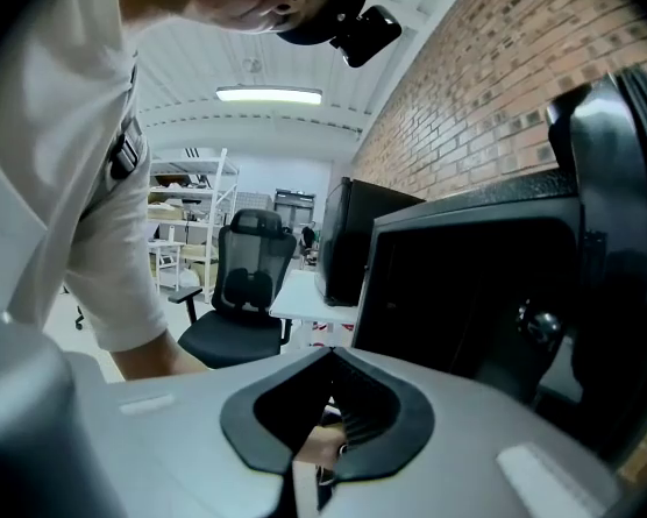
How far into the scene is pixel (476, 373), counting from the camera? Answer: Roughly 0.28 metres.
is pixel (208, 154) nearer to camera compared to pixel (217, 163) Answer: No
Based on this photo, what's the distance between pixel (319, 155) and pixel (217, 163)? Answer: About 1.60 metres apart.
